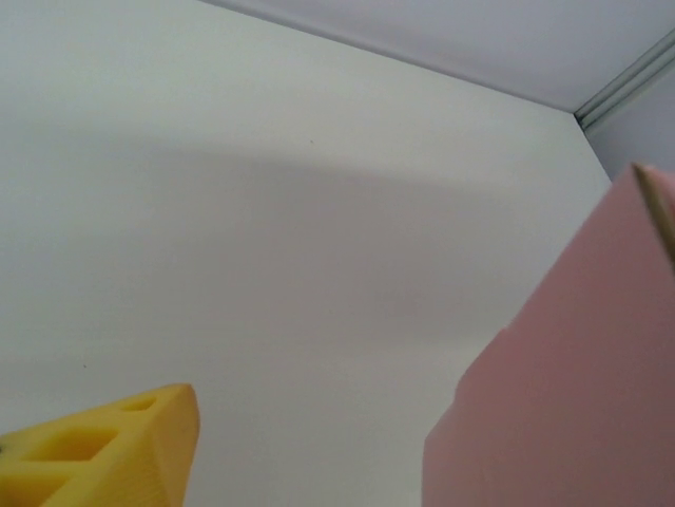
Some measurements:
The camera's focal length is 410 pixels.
Query: Which lies at a shorter distance from the camera: the point at (417,250) or the point at (526,24)?
Result: point at (417,250)
Query: From the point at (101,48), how far is the point at (417,250), in inches? Leave out the unit.
Result: 12.7
Query: Where along the depth axis is the point at (101,48), counting from the camera, in inches? Leave out the unit.
Result: 13.3
Query: what depth is the point at (201,56) at
Use inches. Leave out the unit.
Result: 15.1
Query: For this image, is the point at (551,132) less than 13 inches away from the camera? Answer yes or no.
Result: no
Query: Calculate the distance from the point at (471,324) to the point at (526,24). Use inches. Leave out the unit.
Result: 17.9
Query: How far apart are the point at (201,56) and the point at (551,132) in real space, point to point, in inches? Leave out the unit.
Result: 20.4
Query: The point at (426,407) — depth, in inches? Leave out the unit.
Result: 12.5
